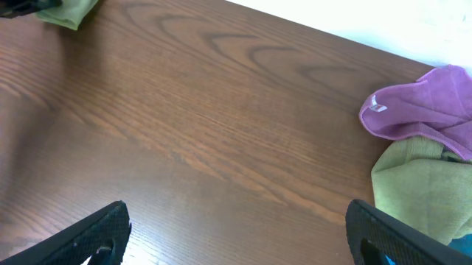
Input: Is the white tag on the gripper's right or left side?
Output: right
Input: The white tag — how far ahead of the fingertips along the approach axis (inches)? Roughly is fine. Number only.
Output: 13
